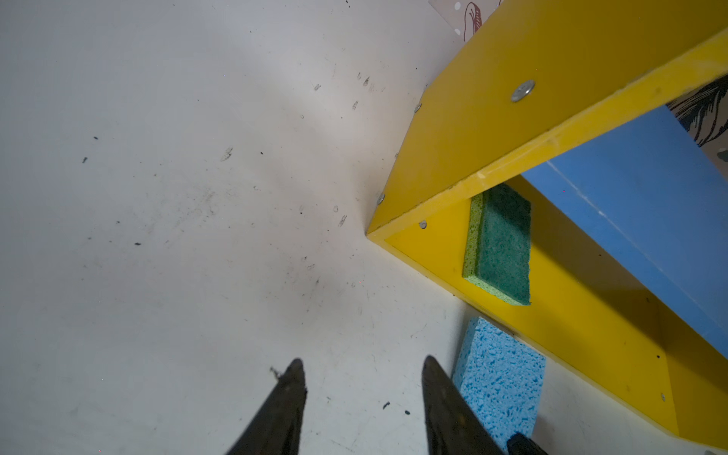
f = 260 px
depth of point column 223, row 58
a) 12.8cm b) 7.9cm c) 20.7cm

c

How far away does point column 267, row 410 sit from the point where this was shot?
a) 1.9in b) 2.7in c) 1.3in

b

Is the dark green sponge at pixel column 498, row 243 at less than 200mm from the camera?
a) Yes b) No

b

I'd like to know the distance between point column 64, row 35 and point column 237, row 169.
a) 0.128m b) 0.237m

a

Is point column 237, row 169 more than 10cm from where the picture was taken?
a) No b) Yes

b

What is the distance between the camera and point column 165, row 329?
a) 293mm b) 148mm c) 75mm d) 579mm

b

